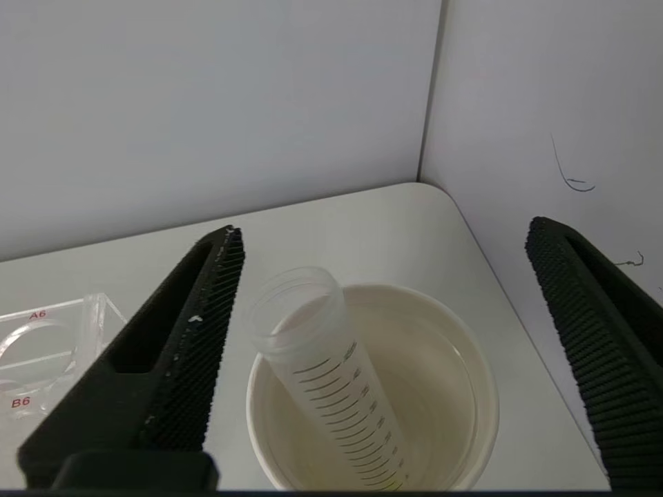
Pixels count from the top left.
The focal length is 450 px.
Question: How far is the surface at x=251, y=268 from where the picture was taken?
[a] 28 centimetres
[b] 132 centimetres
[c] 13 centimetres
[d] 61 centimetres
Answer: [a]

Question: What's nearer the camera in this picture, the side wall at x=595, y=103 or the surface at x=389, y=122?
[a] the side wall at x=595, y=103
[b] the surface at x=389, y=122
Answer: [a]

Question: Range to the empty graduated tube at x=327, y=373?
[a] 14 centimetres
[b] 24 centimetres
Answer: [a]

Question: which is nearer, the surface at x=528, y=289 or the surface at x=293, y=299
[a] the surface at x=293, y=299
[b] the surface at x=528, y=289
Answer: [a]

